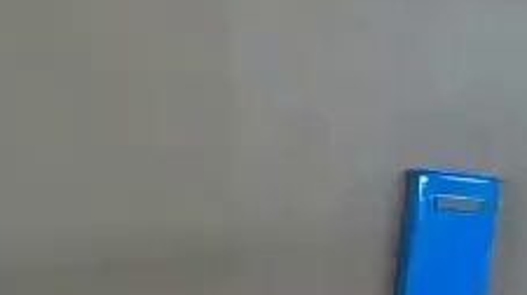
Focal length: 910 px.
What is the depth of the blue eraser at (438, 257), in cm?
56.0
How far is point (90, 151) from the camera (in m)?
0.588
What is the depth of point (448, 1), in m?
0.574
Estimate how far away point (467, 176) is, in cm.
55.5
